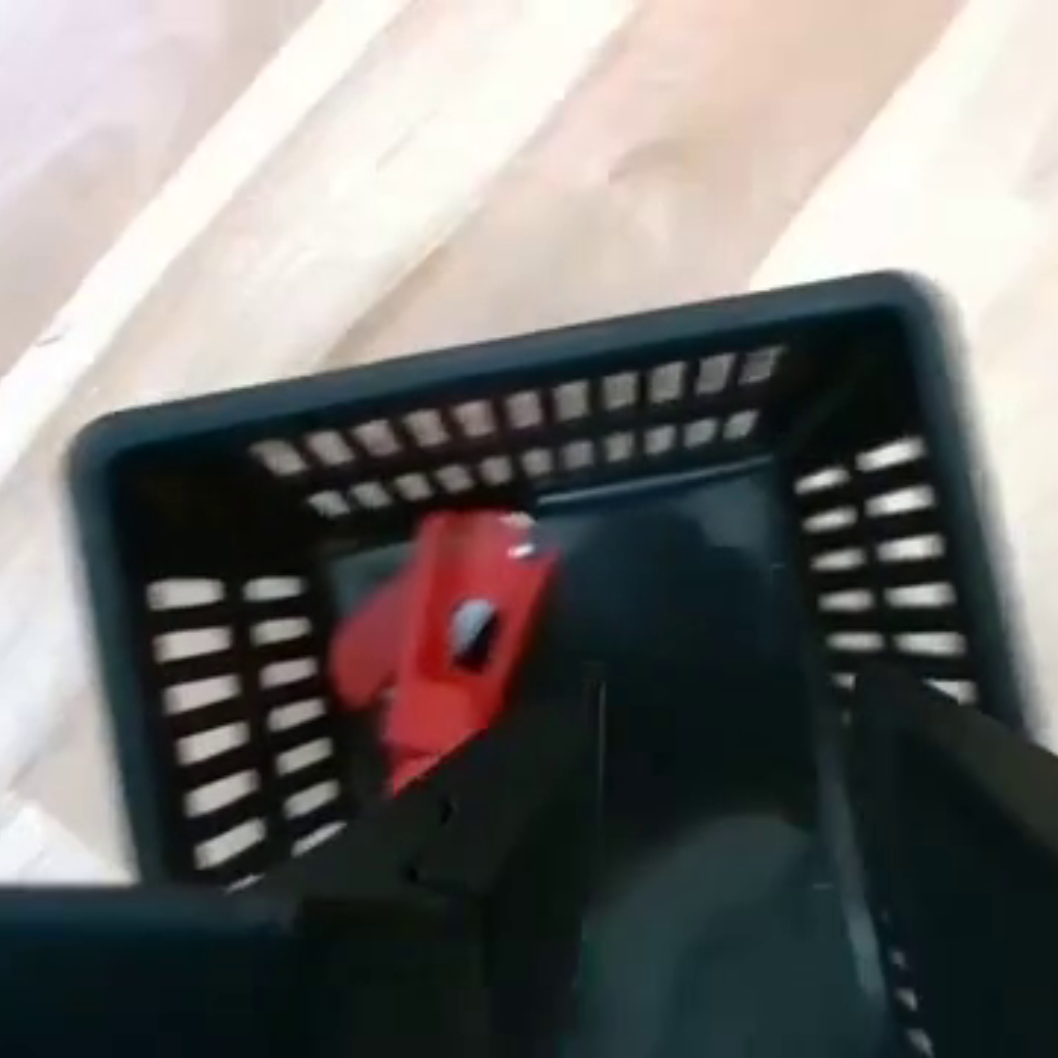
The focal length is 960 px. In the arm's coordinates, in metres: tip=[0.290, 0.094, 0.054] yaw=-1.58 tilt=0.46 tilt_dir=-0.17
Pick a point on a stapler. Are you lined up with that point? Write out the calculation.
Stapler: at (448, 653)
Where the gripper would land: (669, 683)
Error right in the picture ≈ -0.036 m
Error up in the picture ≈ 0.006 m
Picture right, in the arm's axes = (cos(yaw), sin(yaw)) = (cos(-1.58), sin(-1.58)) = (-0.009, -1.000)
Picture up, in the arm's axes = (-sin(yaw), cos(yaw)) = (1.000, -0.009)
Move = error right · picture right + error up · picture up = -0.036 · (-0.009, -1.000) + 0.006 · (1.000, -0.009) = (0.006, 0.036) m
New position = tip + move = (0.290, 0.094) + (0.006, 0.036) = (0.296, 0.130) m
Length of the move = √(0.006² + 0.036²) = 0.036 m
Lined up (within 0.02 m)? 0.036 ≥ 0.02, so no
